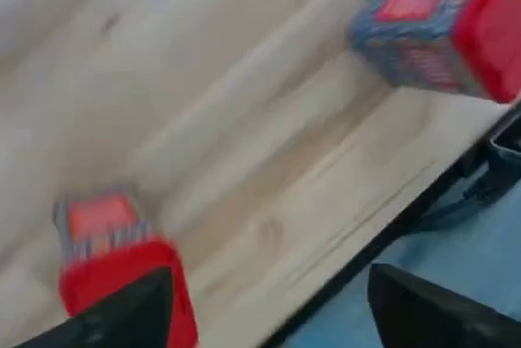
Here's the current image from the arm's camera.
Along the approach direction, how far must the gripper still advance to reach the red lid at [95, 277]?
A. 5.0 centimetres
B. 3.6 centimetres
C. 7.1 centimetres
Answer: B. 3.6 centimetres
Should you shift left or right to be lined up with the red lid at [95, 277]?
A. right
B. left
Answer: B. left
